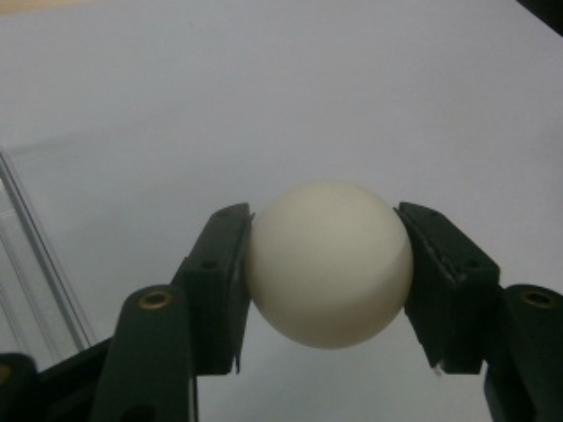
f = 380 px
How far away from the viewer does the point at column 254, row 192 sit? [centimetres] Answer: approx. 24.6 cm
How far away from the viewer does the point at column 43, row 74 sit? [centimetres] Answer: approx. 25.7 cm
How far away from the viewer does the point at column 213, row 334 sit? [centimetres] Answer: approx. 7.3 cm
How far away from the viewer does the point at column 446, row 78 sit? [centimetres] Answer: approx. 35.3 cm
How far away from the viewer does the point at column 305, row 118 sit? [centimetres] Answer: approx. 28.8 cm
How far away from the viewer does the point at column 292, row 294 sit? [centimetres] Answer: approx. 7.8 cm
